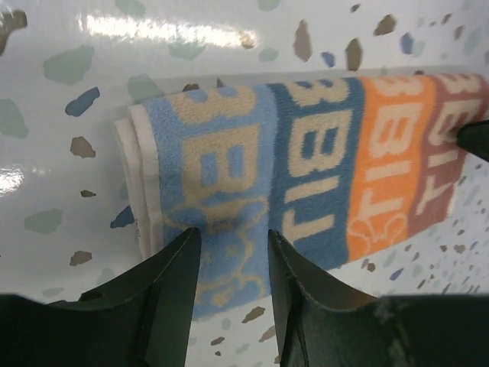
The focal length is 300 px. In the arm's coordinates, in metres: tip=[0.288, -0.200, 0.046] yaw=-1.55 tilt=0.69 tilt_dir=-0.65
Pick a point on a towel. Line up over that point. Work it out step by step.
Towel: at (345, 164)
Spot straight below the gripper: (223, 226)
Offset right in the image ≈ 0.081 m
Offset up in the image ≈ 0.024 m
Image right, in the arm's axes = (cos(yaw), sin(yaw)) = (cos(-1.55), sin(-1.55)) = (0.021, -1.000)
Image up, in the arm's axes = (-sin(yaw), cos(yaw)) = (1.000, 0.021)
Move = offset right · image right + offset up · image up = 0.081 · (0.021, -1.000) + 0.024 · (1.000, 0.021) = (0.026, -0.080) m
Target = tip + move = (0.288, -0.200) + (0.026, -0.080) = (0.314, -0.280) m
Length of the move = √(0.026² + (-0.080)²) = 0.084 m
Lined up before moving (within 0.02 m)? 0.084 ≥ 0.02, so no
